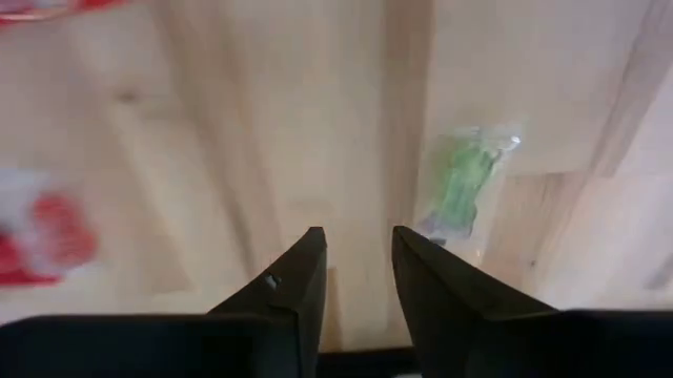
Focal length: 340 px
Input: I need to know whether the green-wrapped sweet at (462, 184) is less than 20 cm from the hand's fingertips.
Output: Yep.
